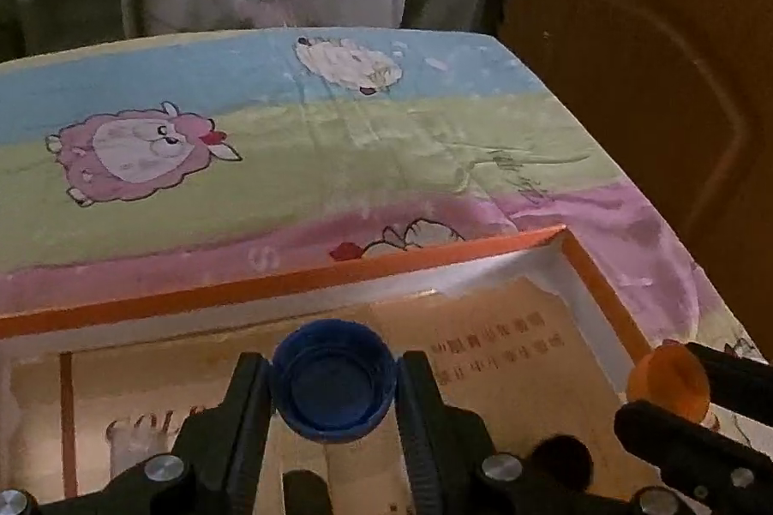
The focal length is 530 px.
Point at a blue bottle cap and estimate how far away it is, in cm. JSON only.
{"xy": [333, 387], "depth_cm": 12.1}
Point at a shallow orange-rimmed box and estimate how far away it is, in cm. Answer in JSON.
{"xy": [256, 289], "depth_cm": 22.7}
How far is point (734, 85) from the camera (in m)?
0.483
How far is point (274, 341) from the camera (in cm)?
23.6
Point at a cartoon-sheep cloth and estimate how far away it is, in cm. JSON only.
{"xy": [256, 139], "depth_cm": 34.9}
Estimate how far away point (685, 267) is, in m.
0.306
